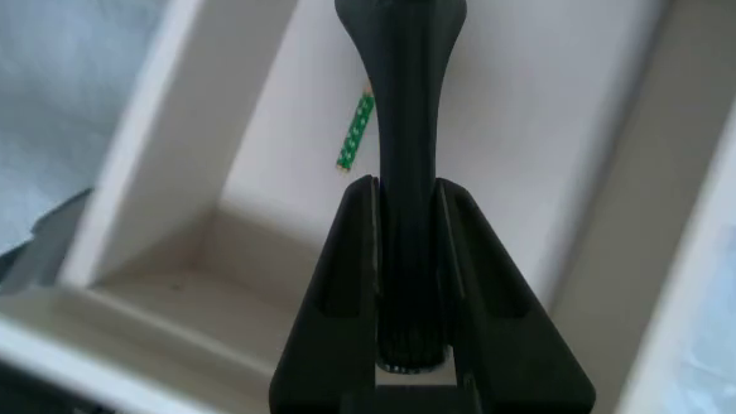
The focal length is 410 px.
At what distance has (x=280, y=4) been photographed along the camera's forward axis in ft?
1.192

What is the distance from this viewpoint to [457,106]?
39.4 centimetres

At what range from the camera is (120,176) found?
10.46 inches

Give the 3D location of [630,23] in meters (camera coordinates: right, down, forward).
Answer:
(0.242, -0.170, 0.371)

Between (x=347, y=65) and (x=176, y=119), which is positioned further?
(x=347, y=65)

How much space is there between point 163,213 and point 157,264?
1.96 inches

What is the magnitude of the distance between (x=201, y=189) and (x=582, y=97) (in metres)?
0.360

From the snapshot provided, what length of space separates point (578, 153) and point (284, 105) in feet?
0.935

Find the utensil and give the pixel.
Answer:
(403, 114)

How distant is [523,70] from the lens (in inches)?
15.12

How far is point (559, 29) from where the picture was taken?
379mm

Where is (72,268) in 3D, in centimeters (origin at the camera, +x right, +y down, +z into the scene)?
(-19.5, 4.0, 27.4)

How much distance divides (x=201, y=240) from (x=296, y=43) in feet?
0.696

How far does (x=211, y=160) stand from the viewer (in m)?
0.362

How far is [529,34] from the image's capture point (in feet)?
1.251

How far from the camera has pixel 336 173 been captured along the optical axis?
15.84 inches

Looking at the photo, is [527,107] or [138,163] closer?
[138,163]

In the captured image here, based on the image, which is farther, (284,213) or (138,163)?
(284,213)
